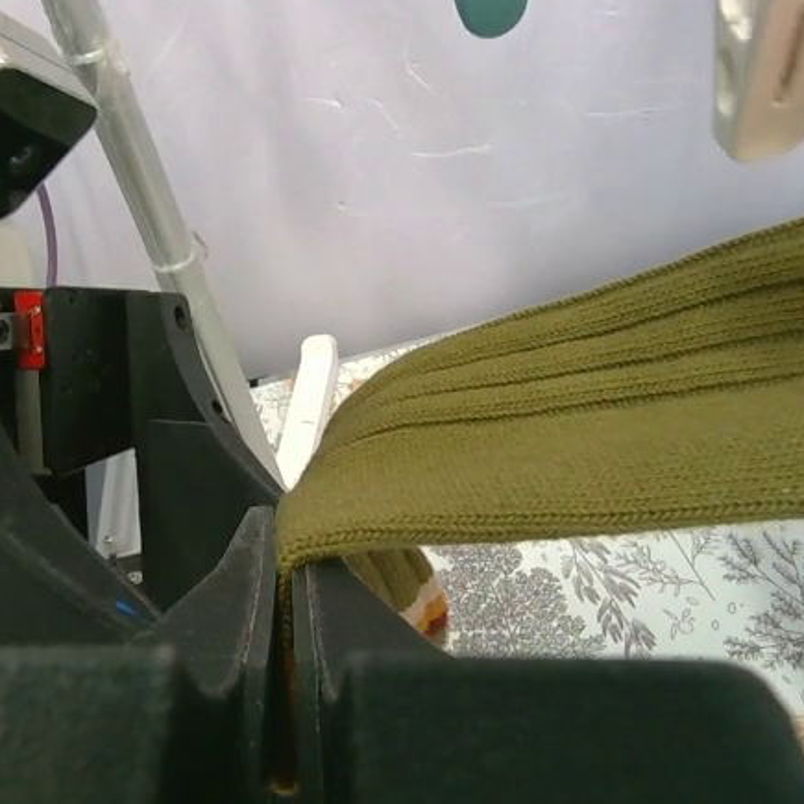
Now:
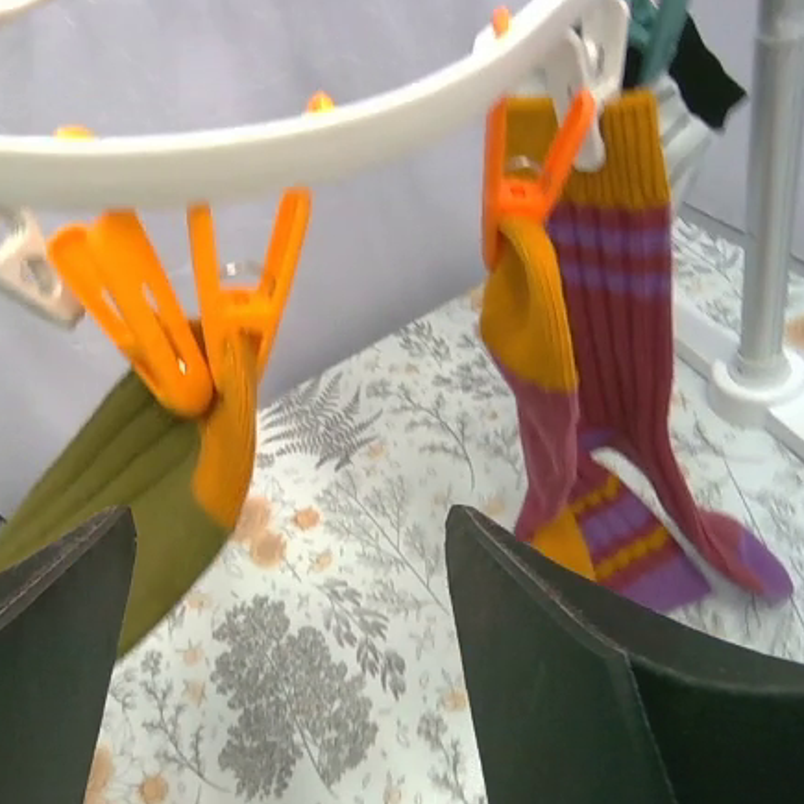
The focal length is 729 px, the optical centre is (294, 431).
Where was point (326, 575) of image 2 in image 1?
hidden
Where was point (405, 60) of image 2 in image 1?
out of view
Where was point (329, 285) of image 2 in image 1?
[625, 207]
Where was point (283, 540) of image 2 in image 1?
hidden
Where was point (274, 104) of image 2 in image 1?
out of view
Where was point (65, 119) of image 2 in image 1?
out of view
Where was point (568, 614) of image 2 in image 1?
on the gripper
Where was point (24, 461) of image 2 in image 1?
[245, 319]
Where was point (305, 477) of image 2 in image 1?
hidden
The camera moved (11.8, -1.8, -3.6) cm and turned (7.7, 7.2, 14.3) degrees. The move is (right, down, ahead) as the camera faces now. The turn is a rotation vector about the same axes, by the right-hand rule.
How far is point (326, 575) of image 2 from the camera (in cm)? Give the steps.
Same point in image 1: hidden, so can't triangulate
Depth by eye ≈ 53.5 cm
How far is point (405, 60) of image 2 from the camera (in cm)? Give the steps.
Same point in image 1: out of view, so can't triangulate
Depth by eye ≈ 58.8 cm
